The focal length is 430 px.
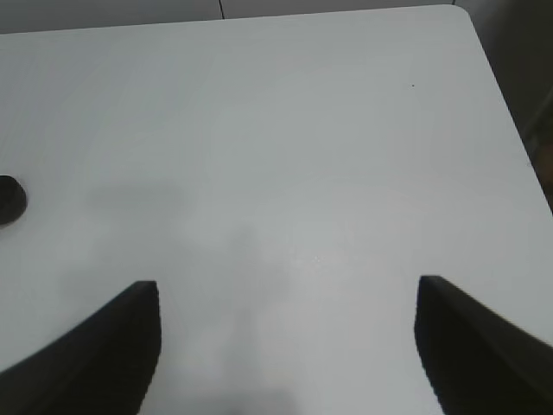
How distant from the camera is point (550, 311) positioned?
355mm

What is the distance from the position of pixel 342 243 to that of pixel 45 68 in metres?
0.44

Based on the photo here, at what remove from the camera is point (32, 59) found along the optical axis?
56.9 centimetres

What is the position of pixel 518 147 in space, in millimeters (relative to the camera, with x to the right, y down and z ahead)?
(255, -48, 461)

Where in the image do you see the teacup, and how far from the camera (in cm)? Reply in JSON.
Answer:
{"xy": [9, 198], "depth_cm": 40.6}

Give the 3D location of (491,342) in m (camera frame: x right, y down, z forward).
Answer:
(0.040, 0.028, 0.080)

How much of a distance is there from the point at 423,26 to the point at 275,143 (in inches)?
11.57

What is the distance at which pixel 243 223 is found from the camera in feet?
1.35

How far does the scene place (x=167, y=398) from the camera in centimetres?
9.0

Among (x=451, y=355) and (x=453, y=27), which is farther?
(x=453, y=27)

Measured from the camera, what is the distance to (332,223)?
41.0 cm

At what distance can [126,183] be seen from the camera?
443 millimetres

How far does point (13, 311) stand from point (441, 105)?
0.48m

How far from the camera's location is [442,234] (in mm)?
400

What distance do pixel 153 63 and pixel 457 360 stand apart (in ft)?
1.82

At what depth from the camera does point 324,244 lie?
397 mm

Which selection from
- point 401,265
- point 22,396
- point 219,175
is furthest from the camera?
point 219,175

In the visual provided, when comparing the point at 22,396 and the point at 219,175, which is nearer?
the point at 22,396
